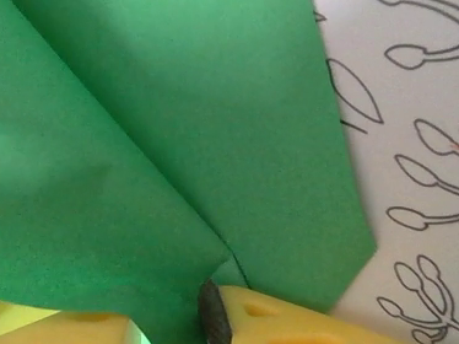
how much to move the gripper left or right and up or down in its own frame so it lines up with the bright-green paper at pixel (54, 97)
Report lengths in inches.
left by 0.8 in, up by 1.6 in
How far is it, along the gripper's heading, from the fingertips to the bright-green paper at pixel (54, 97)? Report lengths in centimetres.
around 0.7 cm
